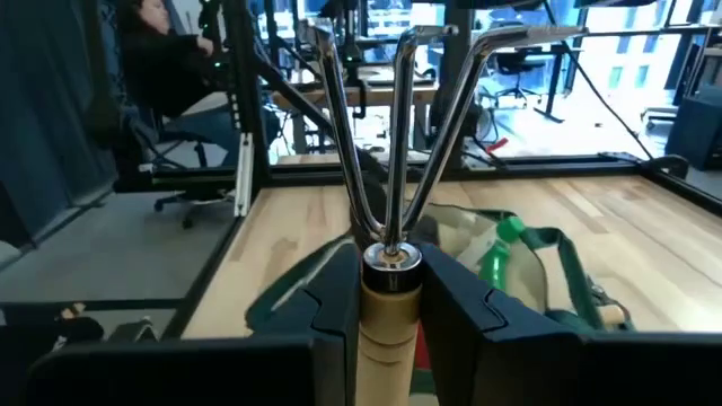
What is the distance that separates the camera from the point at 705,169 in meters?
2.78

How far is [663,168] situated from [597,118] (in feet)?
13.20

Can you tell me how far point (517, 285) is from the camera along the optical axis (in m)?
0.23

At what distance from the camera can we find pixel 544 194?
0.63 m

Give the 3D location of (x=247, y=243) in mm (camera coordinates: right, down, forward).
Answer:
(-158, 62, 521)

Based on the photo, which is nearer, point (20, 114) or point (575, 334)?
point (575, 334)

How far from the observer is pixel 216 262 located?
0.48 m

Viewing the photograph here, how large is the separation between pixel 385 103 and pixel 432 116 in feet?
3.31

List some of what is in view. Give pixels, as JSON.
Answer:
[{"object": "rake", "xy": [395, 124]}]

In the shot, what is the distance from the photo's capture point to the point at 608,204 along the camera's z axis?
59.0 centimetres

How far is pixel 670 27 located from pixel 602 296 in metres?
4.90

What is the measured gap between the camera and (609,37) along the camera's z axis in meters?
4.14

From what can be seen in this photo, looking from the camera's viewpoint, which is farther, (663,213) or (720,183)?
(720,183)

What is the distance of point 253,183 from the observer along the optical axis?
2.222ft

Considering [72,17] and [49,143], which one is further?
[72,17]

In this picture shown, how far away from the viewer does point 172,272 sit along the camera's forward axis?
184.6cm

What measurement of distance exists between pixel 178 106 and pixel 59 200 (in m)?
1.08

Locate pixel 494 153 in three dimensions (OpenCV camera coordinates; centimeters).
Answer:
(27.7, -9.3, 75.0)
